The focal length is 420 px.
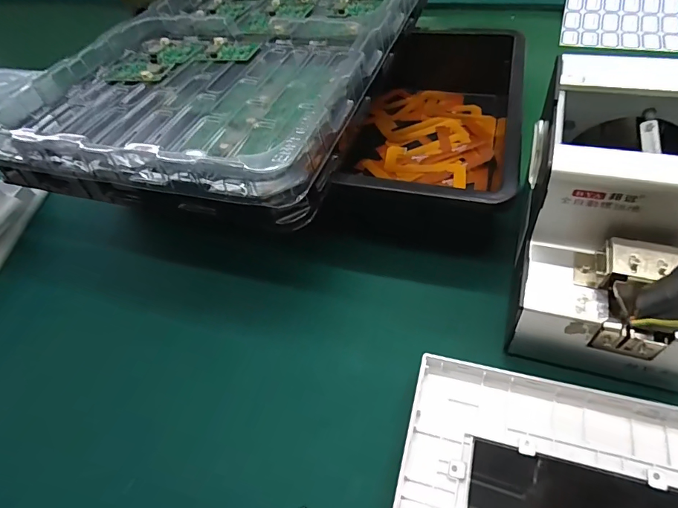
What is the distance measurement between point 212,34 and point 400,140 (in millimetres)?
256

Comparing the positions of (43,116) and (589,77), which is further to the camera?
(43,116)

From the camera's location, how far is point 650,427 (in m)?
0.275

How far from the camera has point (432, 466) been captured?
0.285m

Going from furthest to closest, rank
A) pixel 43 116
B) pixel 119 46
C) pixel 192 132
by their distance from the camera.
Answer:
pixel 119 46 → pixel 43 116 → pixel 192 132

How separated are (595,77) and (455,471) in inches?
10.95

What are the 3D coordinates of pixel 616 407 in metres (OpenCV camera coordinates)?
(0.189, 0.104, 0.281)

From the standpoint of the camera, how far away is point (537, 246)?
0.922 ft

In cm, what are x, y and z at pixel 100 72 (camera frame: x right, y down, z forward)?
(-26.2, -20.1, 47.3)

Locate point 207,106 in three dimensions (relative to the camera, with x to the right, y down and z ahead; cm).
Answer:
(-12.1, -13.6, 39.0)

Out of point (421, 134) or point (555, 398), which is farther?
point (421, 134)

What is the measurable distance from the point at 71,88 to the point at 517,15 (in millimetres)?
623

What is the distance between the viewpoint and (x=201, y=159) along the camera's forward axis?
0.969ft

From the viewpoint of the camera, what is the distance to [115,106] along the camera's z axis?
16.64 inches

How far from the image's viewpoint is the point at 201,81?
430 millimetres

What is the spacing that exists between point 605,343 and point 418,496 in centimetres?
15.4

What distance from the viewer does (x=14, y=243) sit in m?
0.543

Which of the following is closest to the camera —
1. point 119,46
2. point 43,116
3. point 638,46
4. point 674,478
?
point 674,478

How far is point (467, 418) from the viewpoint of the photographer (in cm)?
29.6

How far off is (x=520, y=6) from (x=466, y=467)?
2.237 feet

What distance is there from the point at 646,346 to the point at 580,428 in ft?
0.237

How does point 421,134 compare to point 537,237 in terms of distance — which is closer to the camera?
point 537,237

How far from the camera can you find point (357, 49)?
37.5 centimetres
